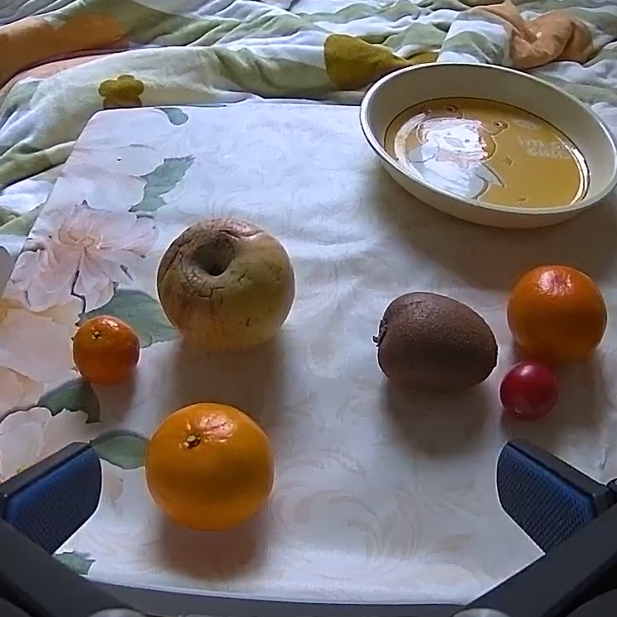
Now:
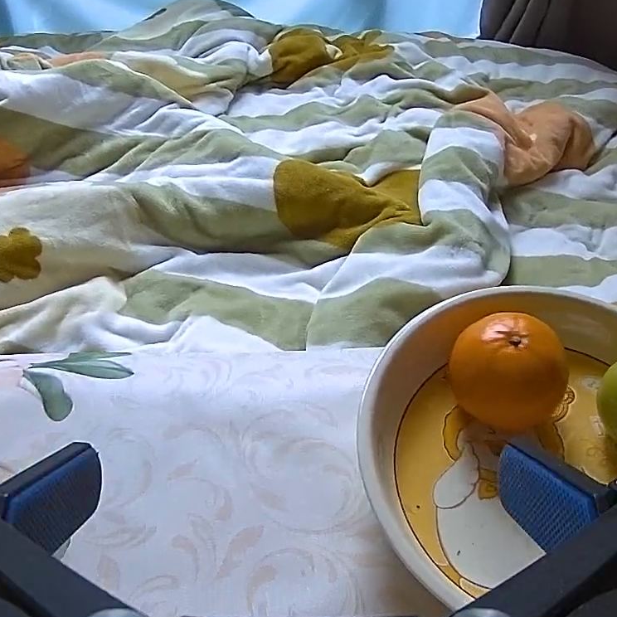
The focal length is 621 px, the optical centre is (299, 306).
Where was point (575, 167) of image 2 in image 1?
[574, 60]
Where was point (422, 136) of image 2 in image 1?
[445, 27]
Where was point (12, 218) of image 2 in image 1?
[120, 68]
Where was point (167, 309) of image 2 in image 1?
hidden
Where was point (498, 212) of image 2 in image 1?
hidden
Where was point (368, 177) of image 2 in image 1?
[400, 54]
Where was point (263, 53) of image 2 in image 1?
out of view
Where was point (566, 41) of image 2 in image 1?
out of view
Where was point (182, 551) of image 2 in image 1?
[253, 176]
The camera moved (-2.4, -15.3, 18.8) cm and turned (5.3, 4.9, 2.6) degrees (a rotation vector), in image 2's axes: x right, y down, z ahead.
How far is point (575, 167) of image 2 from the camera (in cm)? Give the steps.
Match in image 1: (574, 60)
Lens distortion: too large to triangulate
Depth by eye: about 81.1 cm
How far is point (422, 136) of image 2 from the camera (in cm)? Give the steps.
Match in image 1: (445, 27)
Lens distortion: too large to triangulate
Depth by eye: about 81.3 cm
